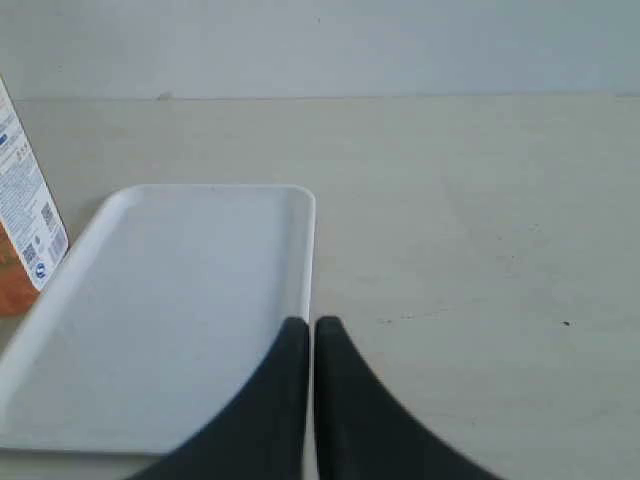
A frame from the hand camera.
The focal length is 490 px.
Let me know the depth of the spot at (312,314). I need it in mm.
Somewhere near 351 mm.
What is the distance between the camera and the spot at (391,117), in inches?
Roughly 23.9 in.
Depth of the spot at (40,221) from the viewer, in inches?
14.3 in.
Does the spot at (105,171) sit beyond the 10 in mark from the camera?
Yes
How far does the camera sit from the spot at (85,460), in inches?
I'd estimate 10.7 in.
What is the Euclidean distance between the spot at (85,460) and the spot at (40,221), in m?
0.177 m or so.
